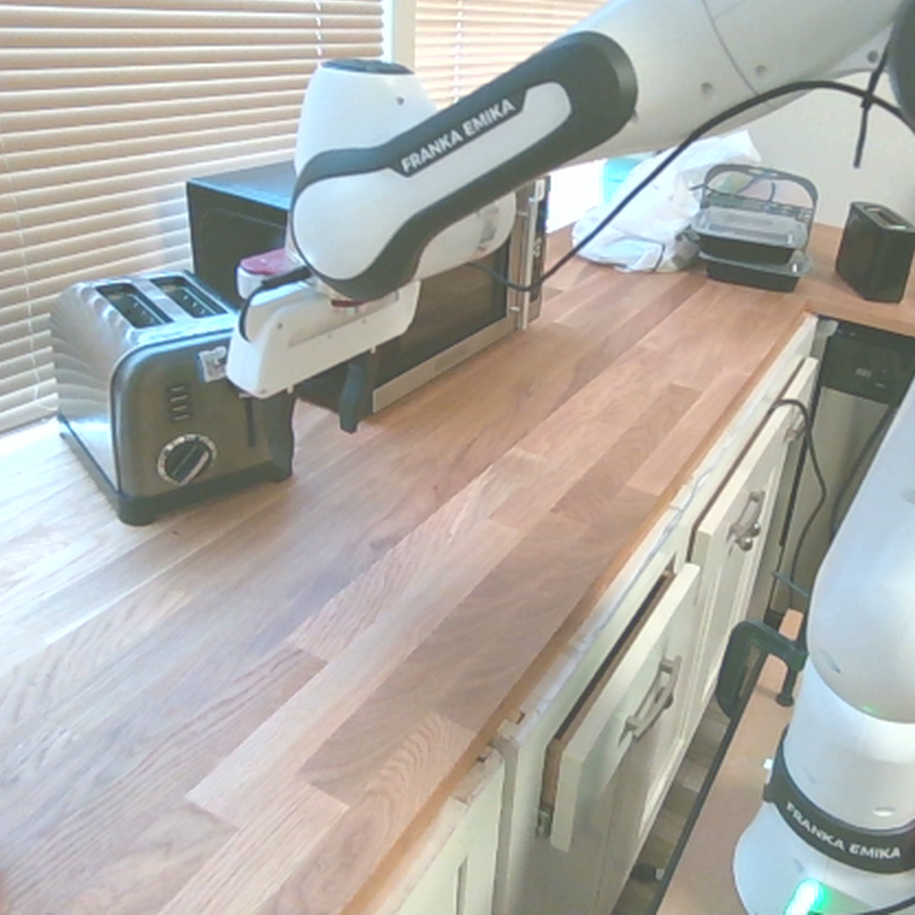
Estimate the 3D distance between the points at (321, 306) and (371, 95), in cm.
17.2
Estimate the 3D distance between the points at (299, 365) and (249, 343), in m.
0.052
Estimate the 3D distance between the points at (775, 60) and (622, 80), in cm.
8.4
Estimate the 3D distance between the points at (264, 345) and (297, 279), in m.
0.059
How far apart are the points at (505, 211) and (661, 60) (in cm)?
20.0
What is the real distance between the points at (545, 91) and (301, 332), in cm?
31.3
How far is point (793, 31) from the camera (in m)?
0.462
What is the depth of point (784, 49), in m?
0.469
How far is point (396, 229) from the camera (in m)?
0.538
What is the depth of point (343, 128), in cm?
62.6
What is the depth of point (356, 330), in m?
0.755
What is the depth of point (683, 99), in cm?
49.4
